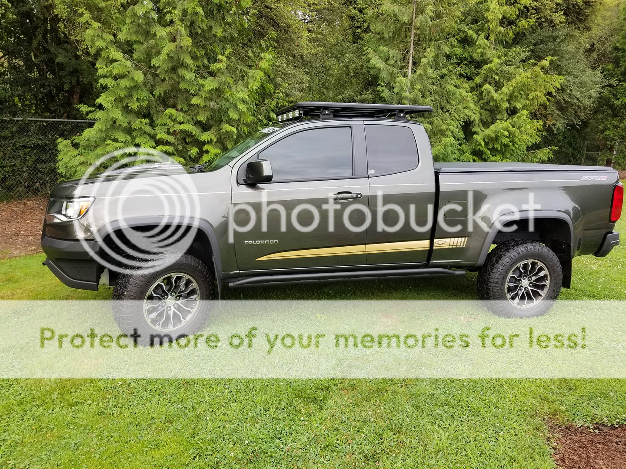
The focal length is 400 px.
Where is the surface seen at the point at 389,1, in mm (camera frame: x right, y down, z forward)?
(2003, -6134, 10609)

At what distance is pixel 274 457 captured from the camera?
2389mm

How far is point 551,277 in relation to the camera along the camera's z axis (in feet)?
13.6

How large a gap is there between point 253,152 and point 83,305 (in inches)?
99.8

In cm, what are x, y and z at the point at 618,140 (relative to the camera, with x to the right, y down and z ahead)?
(1466, -451, 1938)

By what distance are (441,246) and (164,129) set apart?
5630mm

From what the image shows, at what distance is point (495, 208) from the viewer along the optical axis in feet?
13.1

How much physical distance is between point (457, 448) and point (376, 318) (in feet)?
5.74

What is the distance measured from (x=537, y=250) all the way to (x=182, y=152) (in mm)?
6391

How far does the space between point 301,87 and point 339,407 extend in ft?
37.8

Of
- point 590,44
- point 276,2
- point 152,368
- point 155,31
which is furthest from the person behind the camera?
point 590,44

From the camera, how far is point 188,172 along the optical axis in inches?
155

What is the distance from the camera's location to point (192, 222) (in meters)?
3.50

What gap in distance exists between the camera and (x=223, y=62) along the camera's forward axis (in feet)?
24.2

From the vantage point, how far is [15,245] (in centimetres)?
671

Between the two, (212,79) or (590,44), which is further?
(590,44)

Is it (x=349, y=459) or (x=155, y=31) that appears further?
(x=155, y=31)

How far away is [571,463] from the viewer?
7.75 feet

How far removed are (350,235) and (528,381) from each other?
1.87m

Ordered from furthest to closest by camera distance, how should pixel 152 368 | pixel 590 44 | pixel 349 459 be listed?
1. pixel 590 44
2. pixel 152 368
3. pixel 349 459

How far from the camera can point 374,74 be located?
37.9ft

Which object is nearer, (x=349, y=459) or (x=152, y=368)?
(x=349, y=459)

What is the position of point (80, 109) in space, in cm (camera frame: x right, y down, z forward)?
(-432, -233, 752)
